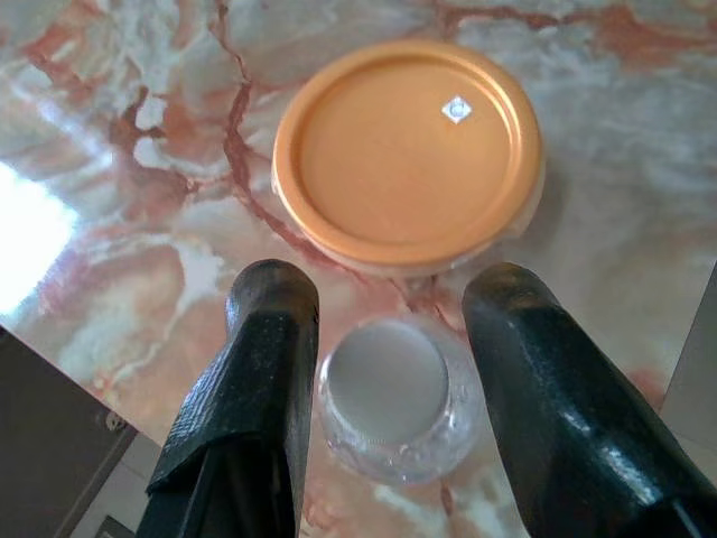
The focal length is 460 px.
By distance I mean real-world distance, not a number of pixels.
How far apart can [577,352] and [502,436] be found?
26 millimetres

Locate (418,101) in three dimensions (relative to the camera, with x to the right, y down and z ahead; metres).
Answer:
(0.029, -0.083, 0.230)

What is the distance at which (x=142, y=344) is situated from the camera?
0.263 metres

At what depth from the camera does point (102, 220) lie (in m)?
0.297

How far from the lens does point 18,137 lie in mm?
336

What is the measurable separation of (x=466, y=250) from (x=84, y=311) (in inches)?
9.17

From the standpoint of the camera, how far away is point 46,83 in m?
0.350

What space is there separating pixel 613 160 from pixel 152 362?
289mm

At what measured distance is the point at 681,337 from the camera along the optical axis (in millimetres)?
223

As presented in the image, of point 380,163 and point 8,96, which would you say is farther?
point 8,96

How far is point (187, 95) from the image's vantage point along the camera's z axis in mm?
322

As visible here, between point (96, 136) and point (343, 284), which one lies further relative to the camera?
point (96, 136)

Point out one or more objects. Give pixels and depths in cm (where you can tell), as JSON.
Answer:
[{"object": "bottle", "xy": [400, 395]}, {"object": "orange bowl", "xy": [406, 151], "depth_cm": 22.7}]

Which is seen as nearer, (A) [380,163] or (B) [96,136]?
(A) [380,163]

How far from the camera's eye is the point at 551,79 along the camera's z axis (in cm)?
28.4

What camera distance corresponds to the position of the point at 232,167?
29.4 centimetres

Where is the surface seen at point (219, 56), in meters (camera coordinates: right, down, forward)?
(-0.104, -0.152, 0.330)

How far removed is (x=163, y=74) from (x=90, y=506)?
0.974 metres
